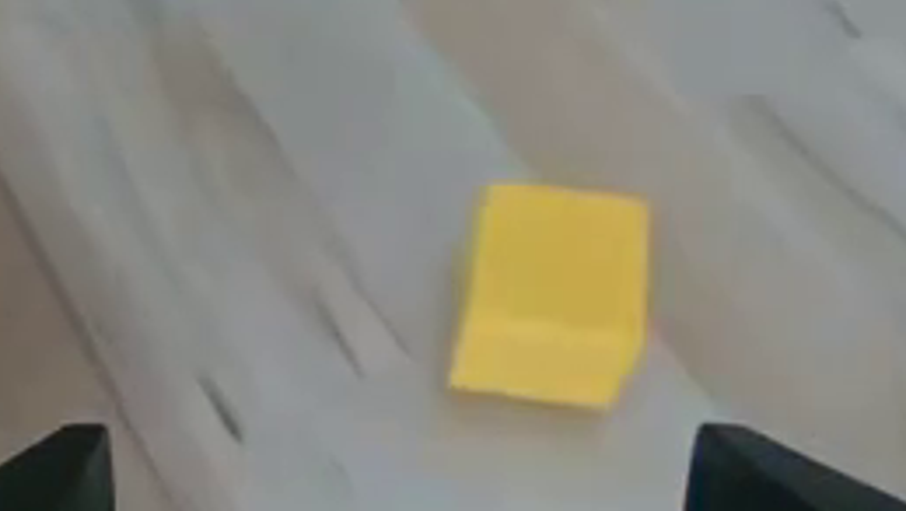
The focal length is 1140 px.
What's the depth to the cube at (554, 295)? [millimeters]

Approximately 193 mm.

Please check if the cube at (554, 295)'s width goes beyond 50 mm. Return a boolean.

False

